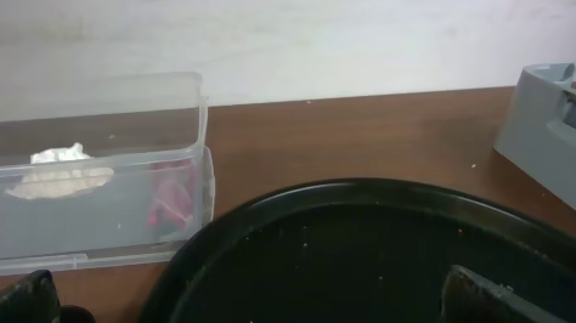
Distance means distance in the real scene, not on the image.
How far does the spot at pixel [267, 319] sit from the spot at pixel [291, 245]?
A string stretched from the spot at pixel [291, 245] to the spot at pixel [267, 319] would measure 7.9 cm.
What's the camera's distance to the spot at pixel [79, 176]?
Seen from the camera, the spot at pixel [79, 176] lies at a depth of 26.7 cm.
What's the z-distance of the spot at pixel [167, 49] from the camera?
The distance between the lens and the spot at pixel [167, 49] is 56.6 cm.
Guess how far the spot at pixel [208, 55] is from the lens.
Along the camera's viewing axis, the spot at pixel [208, 55] is 58.3 cm out.
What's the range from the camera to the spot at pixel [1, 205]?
The distance from the camera to the spot at pixel [1, 205] is 27.2 cm.
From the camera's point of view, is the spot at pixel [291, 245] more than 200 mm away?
Yes
